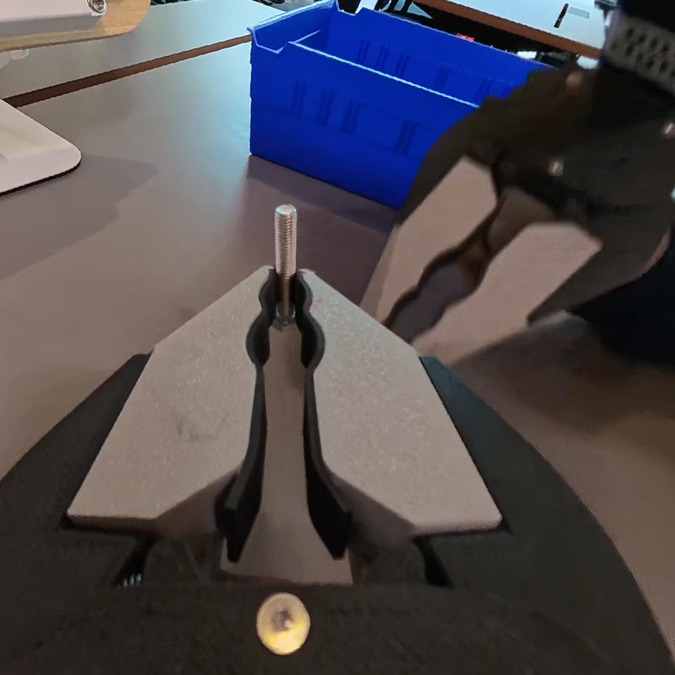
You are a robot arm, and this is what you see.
Query: So how far away from us is point <375, 296> in this picture?
Result: 0.184 m
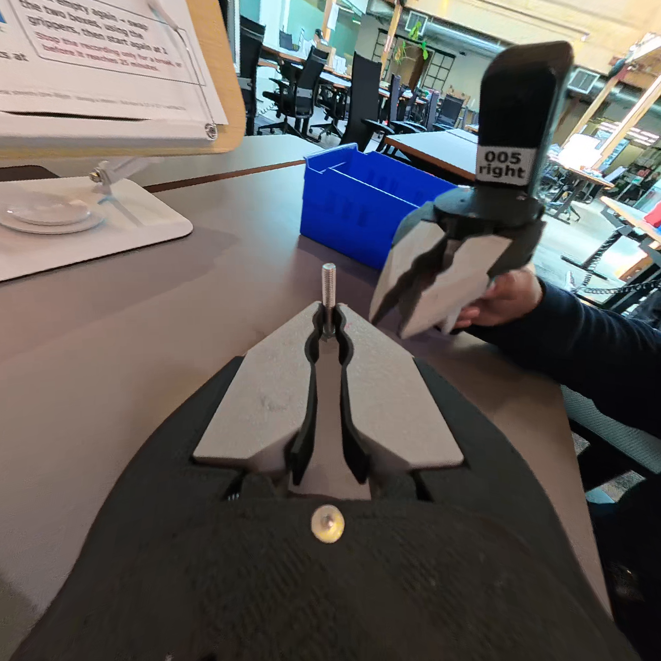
Query: So how far away from us is point <185, 237> in this picture?
Result: 0.336 m
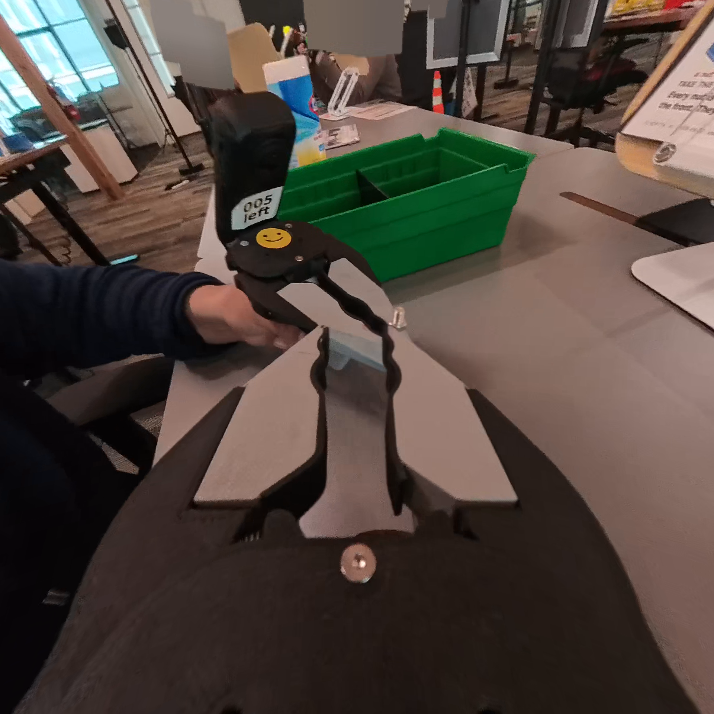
Query: So how far away from us is point <492, 441> in this picture?
Result: 0.077 m
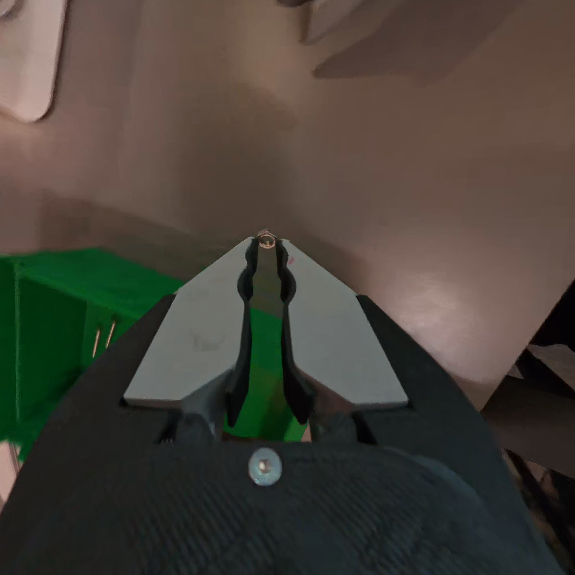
Query: So how far away from us is point <448, 351> in this picture?
Result: 0.277 m
